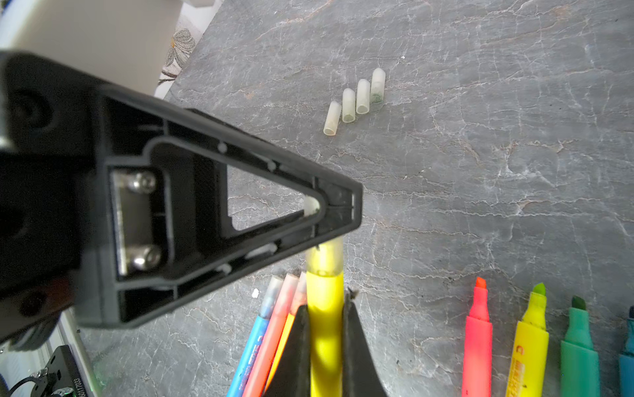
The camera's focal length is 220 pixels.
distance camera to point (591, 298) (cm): 14.2
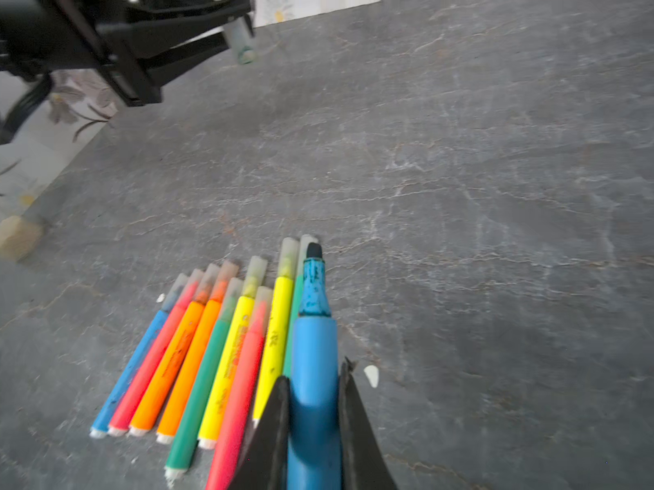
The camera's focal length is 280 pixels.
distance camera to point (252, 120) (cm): 37.6
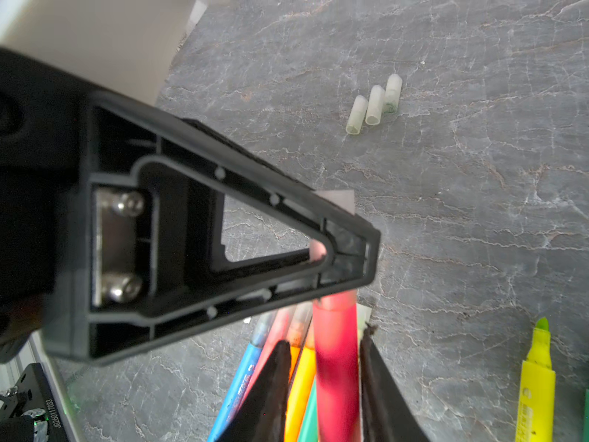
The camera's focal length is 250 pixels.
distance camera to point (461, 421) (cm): 15.1
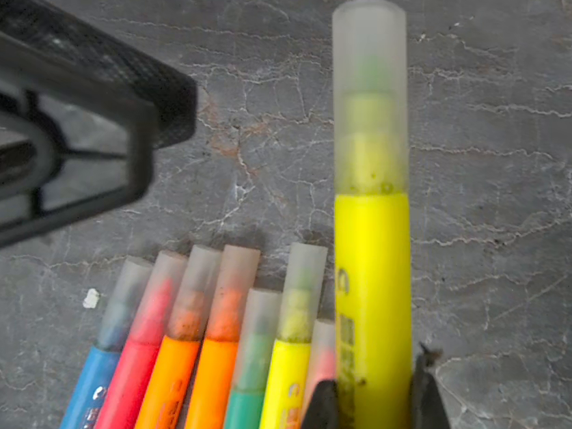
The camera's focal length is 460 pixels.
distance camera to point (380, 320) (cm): 8.7
